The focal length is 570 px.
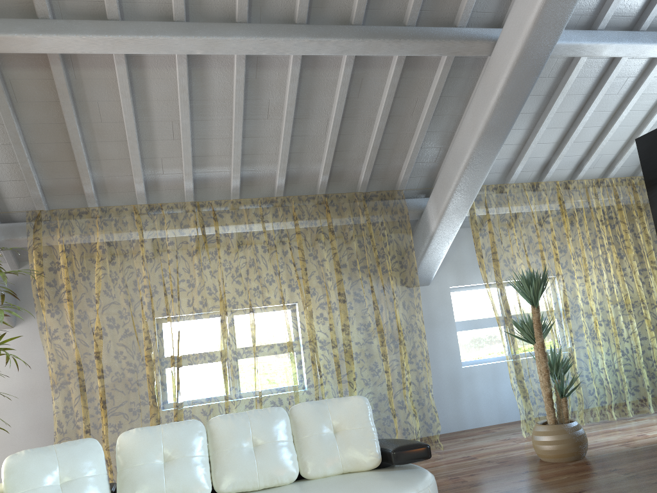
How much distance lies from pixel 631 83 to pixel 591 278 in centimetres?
778

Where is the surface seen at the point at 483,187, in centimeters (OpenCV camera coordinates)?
(325, -123, 1193)

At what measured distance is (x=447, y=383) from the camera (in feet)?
21.0

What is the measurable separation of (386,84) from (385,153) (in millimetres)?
837

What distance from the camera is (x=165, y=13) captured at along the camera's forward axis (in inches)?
154

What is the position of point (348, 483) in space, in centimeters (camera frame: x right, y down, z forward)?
(11, 124, 299)

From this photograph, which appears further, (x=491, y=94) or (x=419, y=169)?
(x=419, y=169)

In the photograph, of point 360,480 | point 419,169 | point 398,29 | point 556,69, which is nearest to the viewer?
point 360,480

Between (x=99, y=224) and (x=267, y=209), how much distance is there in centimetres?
322

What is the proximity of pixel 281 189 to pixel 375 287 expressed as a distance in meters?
5.91

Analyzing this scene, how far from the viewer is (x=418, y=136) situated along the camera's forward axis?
5.32 meters

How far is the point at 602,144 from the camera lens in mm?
6005

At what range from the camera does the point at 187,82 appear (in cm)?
432

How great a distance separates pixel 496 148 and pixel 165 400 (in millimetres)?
7856

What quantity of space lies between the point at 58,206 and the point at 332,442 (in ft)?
11.3

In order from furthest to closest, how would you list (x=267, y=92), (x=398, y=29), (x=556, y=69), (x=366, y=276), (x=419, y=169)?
(x=366, y=276), (x=419, y=169), (x=556, y=69), (x=267, y=92), (x=398, y=29)

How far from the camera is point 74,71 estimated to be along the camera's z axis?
412 centimetres

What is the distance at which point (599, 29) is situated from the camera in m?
4.76

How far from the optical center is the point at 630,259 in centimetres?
1702

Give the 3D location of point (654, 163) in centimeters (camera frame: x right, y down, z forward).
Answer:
(285, -73, 498)

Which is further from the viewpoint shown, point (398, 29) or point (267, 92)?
point (267, 92)

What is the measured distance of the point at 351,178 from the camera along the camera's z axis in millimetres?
5693

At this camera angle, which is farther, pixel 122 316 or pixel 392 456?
pixel 122 316
